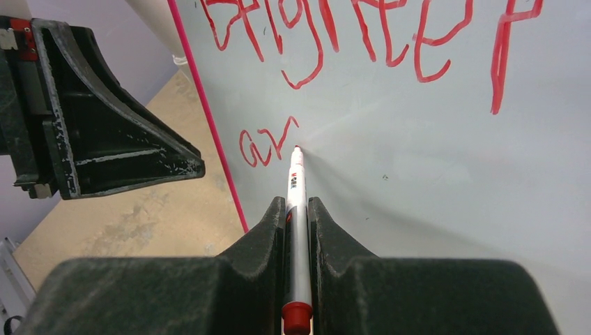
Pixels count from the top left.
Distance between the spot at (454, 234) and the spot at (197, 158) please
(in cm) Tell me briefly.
Roughly 18.0 cm.
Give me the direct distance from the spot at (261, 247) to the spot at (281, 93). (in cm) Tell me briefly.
12.6 cm
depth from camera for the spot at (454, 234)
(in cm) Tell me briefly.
18.6 cm.
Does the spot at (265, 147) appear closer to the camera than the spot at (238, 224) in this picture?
yes
